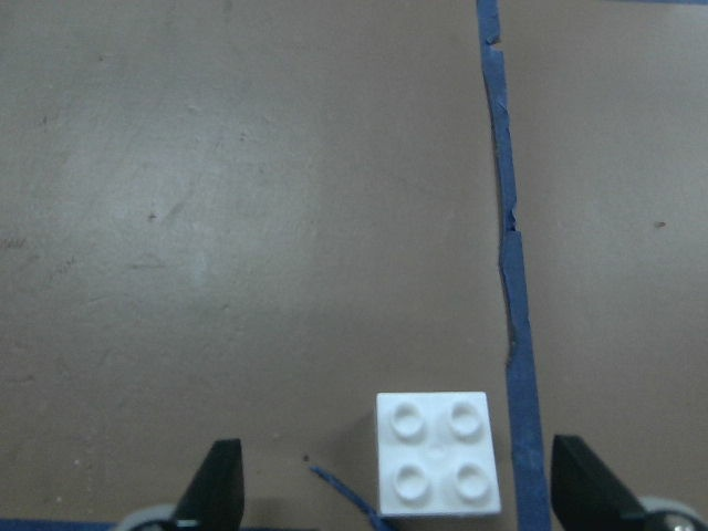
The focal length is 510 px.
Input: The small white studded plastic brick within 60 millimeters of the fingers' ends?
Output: Yes.
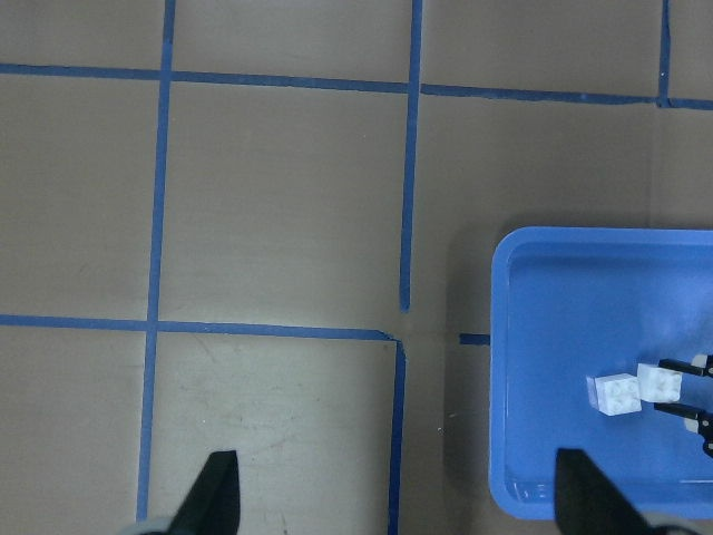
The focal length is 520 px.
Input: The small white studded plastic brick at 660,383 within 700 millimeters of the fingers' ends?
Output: Yes.
